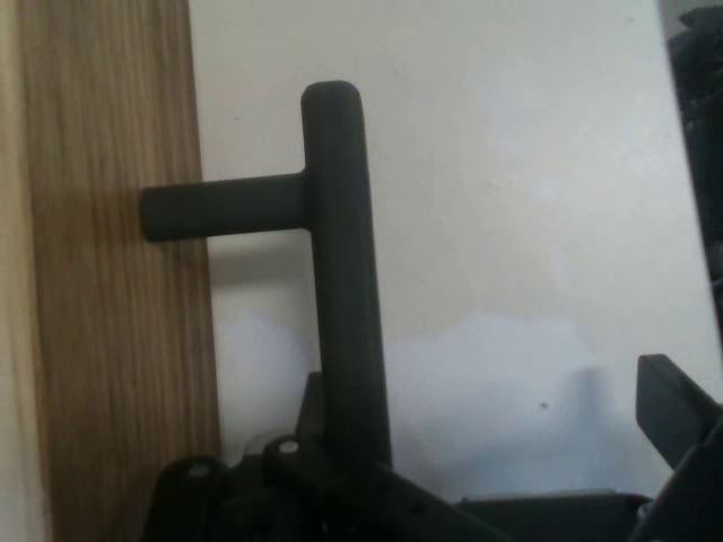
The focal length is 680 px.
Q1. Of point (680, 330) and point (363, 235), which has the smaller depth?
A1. That would be point (363, 235).

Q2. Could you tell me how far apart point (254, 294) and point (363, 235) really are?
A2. Around 3.8 in.

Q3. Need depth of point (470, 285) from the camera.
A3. Its depth is about 8.9 in.

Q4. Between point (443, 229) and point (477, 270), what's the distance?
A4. approx 0.7 in

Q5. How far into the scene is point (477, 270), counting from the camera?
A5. 8.9 in, roughly.

